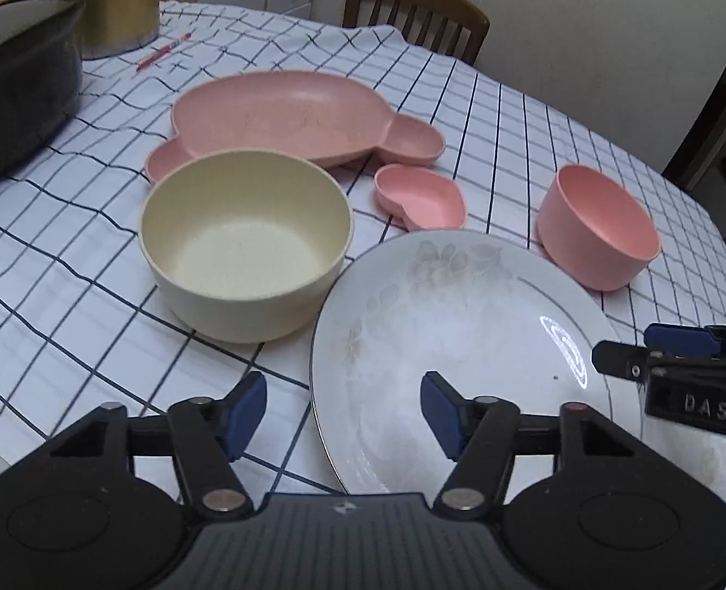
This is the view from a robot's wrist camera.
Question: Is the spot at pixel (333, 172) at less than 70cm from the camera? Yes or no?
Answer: yes

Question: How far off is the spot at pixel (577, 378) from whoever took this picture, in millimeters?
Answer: 251mm

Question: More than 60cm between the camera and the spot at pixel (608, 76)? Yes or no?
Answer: yes

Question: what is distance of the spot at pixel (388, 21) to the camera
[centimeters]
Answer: 103.5cm

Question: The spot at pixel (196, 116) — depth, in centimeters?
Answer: 30.8cm

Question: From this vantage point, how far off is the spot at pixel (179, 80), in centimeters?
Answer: 37.2cm

